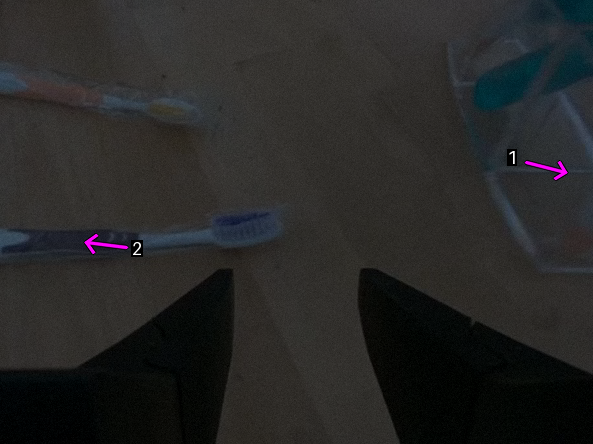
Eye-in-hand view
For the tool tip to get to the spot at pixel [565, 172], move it 15 cm to the right, 0 cm up and 11 cm forward.
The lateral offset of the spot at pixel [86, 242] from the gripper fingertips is 9 cm to the left.
